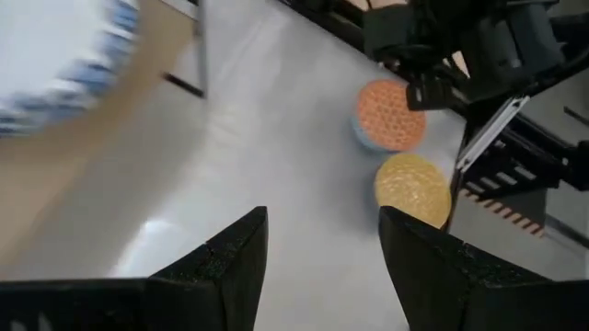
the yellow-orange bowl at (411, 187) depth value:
17.3 inches.
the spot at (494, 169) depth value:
25.6 inches.
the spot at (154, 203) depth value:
15.6 inches.
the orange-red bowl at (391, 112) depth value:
18.1 inches.
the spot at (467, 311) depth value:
2.4 inches.
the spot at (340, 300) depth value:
16.4 inches.
